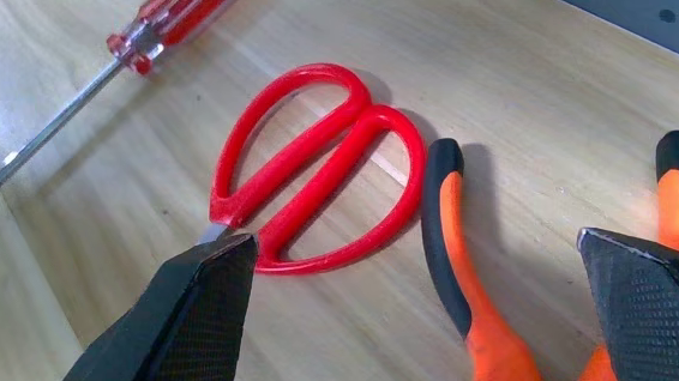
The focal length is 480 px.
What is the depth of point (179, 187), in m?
0.210
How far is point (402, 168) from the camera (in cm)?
18.2
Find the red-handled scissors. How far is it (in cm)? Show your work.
Location: (365, 120)
Edge pixels: (269, 272), (367, 89)
Span in the image = √((367 - 269)² + (272 - 89)²) = 208 px
True span ≈ 8.1 cm
Distance from the camera = focal length × true span / span in the image = 480 × 8.1 / 208 = 18.7 cm
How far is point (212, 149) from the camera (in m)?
0.212
